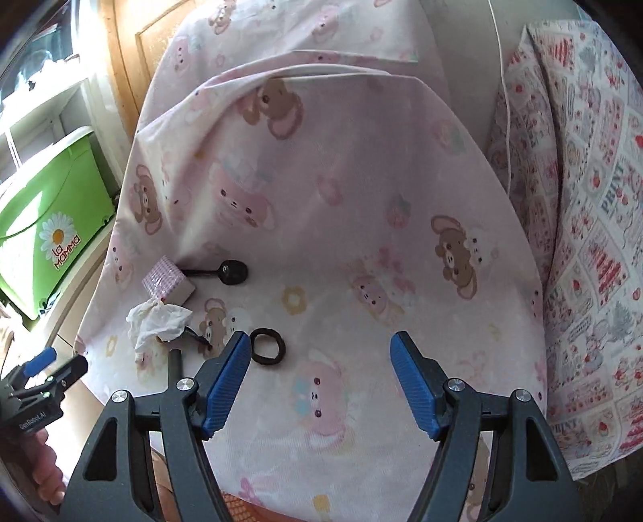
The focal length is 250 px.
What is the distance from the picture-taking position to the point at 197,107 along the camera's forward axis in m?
0.15

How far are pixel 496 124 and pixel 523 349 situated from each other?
1.002ft

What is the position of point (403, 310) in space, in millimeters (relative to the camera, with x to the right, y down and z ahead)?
(78, 38, 223)

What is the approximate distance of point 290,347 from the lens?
0.700ft

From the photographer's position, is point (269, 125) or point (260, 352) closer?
point (269, 125)

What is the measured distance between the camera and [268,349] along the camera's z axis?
0.703ft

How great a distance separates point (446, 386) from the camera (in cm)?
6.9

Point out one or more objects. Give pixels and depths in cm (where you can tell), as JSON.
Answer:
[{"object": "dark cylinder", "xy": [175, 361], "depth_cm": 20.2}, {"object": "patterned cushion", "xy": [583, 241]}, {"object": "black hair tie", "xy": [267, 346]}, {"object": "crumpled white tissue", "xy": [159, 321], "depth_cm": 21.3}]

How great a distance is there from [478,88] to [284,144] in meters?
0.30

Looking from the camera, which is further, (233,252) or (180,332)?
(233,252)

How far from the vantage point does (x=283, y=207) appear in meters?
0.21

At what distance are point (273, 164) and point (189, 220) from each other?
139 millimetres

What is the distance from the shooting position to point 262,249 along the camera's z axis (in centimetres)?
25.7

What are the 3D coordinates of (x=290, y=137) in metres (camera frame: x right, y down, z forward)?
(-0.023, -0.099, 0.163)

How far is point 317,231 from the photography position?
0.23m

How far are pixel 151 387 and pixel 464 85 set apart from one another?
52.9 cm

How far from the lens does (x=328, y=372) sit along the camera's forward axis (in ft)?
0.63

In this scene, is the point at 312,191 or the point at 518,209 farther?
the point at 518,209
